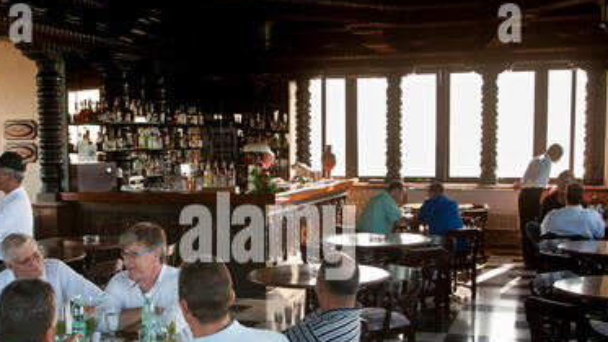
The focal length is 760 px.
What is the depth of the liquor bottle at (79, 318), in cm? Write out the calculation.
Edges: (79, 296), (80, 335)
Actual size ~ 16.3 cm
Size in pixels = sqrt((80 - 79)**2 + (335 - 296)**2) = 39 px
Distance from the camera = focal length * actual size / size in pixels = 760 * 16.3 / 39 = 317.6 cm
